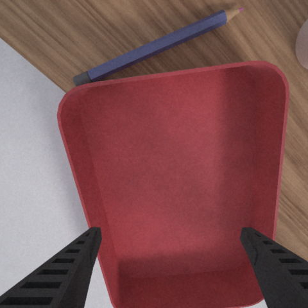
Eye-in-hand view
estimated depth of the spot at pixel x=272, y=28 (cm): 16.8
the spot at pixel x=164, y=210 compared to the pencil at x=156, y=46, nearer: pencil at x=156, y=46
farther target (the spot at pixel x=233, y=262, the tray at x=179, y=179): spot at pixel x=233, y=262
the spot at pixel x=72, y=90 depth value (cm): 14.0
viewer distance to the spot at pixel x=187, y=131 (cm): 19.4
the spot at pixel x=175, y=63 z-depth (cm): 17.6
the spot at pixel x=236, y=130 depth from viewpoint (cm): 19.4
3D distance between the pencil at x=156, y=46 and the tray at x=179, y=179 (cm): 12.1
